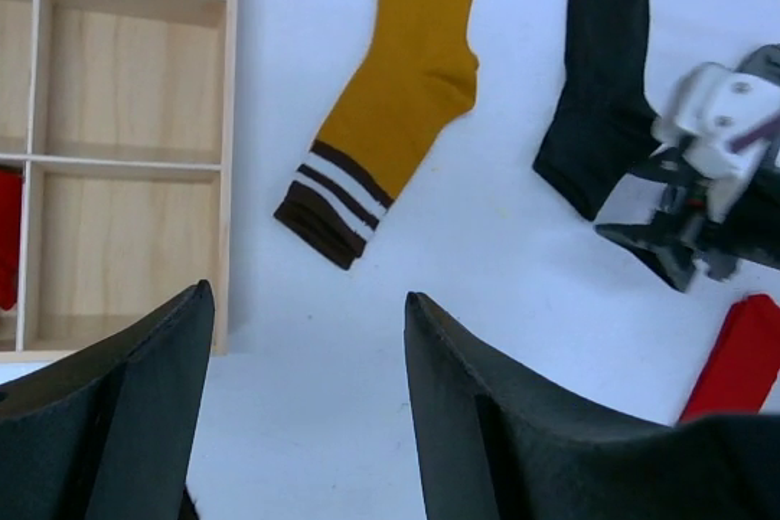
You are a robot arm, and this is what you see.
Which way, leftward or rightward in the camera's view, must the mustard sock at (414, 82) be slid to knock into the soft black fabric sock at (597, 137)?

Rightward

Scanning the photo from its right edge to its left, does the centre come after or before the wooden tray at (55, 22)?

Before

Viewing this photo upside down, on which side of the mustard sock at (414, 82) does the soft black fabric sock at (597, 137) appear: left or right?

Left

